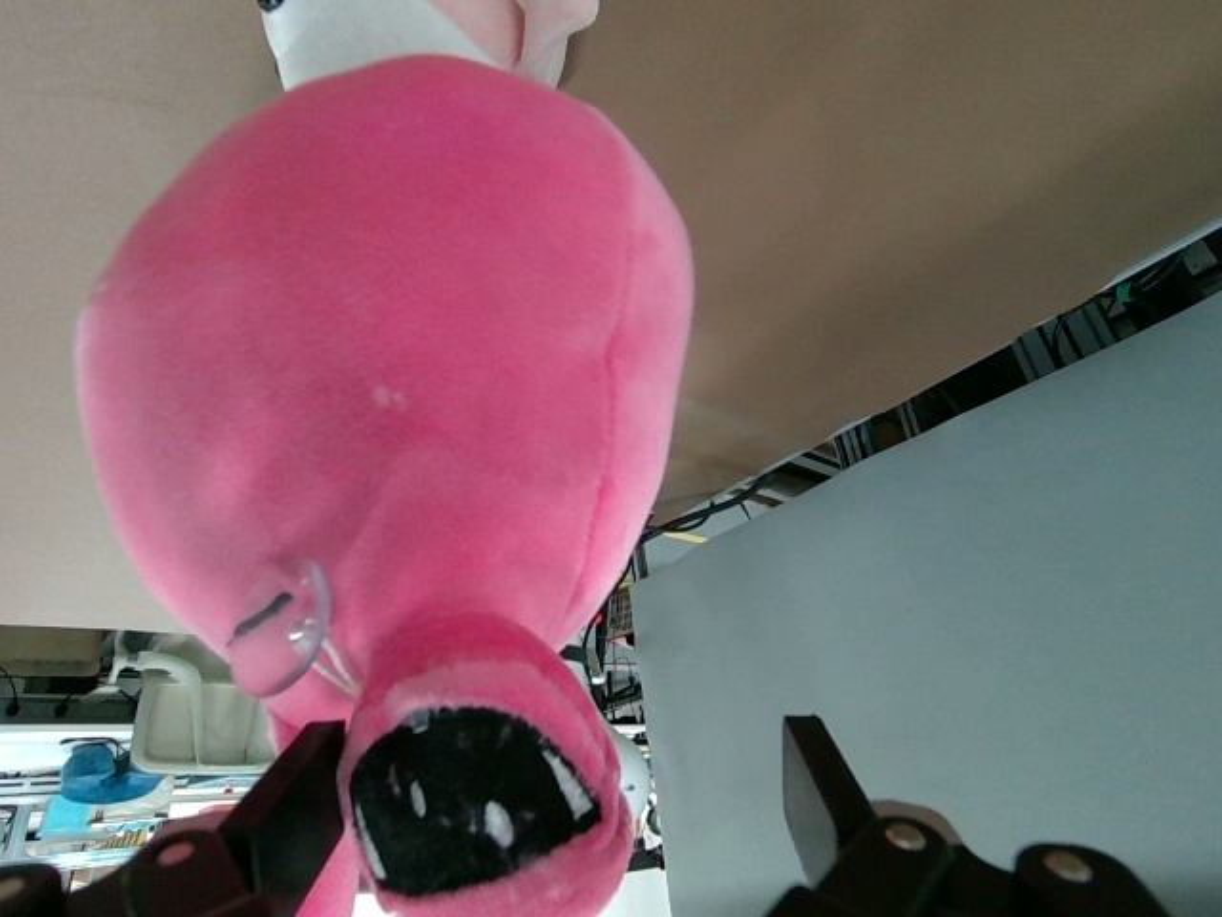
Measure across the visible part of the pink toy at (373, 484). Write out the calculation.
Physical size ≈ 12.0 cm
Endpoints: (94, 453), (646, 515)
Size in pixels = sqrt((646 - 94)^2 + (515 - 453)^2) = 555 px
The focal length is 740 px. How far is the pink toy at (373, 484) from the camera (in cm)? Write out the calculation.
Distance = focal length * physical size / size in pixels = 740 * 12.0 / 555 = 16.0 cm
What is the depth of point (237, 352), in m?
0.150
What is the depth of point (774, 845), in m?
1.542
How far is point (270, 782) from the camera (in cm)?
12.4
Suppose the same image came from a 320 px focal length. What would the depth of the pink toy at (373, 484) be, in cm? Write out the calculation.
Distance = focal length * physical size / size in pixels = 320 * 12.0 / 555 = 6.9 cm
